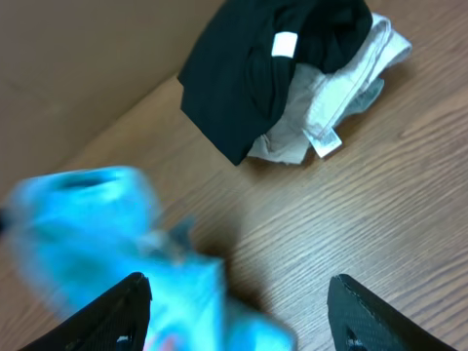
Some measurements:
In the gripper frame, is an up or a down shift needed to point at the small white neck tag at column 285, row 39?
up
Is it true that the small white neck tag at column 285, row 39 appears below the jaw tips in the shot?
no
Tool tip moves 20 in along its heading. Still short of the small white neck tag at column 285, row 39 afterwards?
no
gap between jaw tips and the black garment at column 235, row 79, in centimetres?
34.4
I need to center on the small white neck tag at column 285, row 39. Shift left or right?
right
